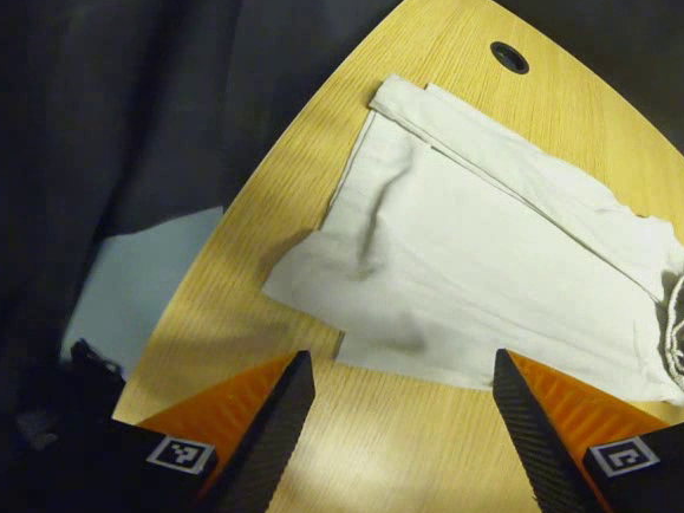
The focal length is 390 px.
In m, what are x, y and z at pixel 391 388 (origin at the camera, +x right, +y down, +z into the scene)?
(0.026, 0.090, 0.212)

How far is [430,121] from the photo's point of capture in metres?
0.273

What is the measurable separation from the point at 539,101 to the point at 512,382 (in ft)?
1.276

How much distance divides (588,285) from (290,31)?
47.6 centimetres

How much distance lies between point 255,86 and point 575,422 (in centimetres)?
55.0

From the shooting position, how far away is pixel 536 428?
0.298ft

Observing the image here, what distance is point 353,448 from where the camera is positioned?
19.2 cm

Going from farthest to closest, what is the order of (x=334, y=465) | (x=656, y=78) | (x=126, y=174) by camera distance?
(x=126, y=174), (x=656, y=78), (x=334, y=465)

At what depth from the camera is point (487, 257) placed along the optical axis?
0.862 ft

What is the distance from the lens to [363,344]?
216mm

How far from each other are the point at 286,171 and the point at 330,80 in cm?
10.9

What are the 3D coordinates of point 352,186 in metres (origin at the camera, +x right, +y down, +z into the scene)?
(0.007, -0.053, 0.249)

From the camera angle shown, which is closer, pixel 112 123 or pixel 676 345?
pixel 676 345

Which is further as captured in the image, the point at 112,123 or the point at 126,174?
the point at 126,174

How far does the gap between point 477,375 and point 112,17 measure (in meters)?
0.521

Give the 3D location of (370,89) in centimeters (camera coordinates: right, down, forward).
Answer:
(2.0, -15.7, 28.6)

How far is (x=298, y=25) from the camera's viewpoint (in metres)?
0.390

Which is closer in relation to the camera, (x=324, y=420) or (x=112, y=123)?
(x=324, y=420)

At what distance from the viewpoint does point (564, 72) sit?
0.409m

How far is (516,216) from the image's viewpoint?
282mm

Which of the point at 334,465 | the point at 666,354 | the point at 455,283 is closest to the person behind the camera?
the point at 334,465

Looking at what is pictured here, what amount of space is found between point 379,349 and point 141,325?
0.759 m

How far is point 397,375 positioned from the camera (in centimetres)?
21.6
